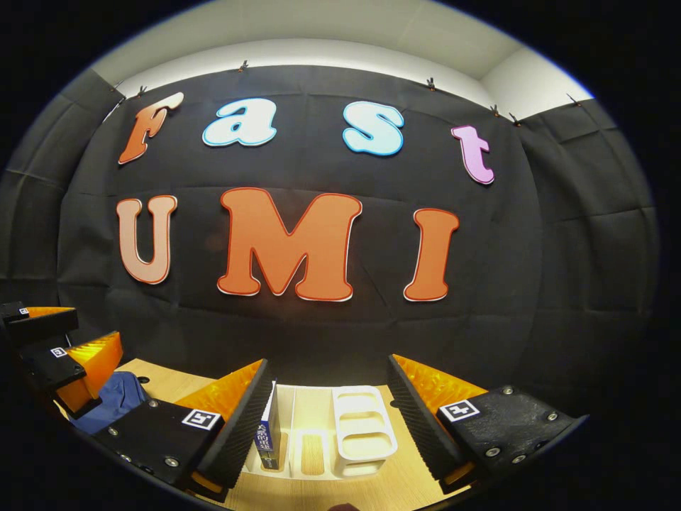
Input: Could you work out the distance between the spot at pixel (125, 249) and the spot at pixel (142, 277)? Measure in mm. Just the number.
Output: 125
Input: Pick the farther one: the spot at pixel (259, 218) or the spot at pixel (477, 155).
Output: spot at pixel (477, 155)
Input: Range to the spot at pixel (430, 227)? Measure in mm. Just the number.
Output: 596
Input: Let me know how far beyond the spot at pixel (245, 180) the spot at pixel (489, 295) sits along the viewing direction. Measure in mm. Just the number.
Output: 120
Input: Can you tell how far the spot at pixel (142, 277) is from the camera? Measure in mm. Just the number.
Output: 497
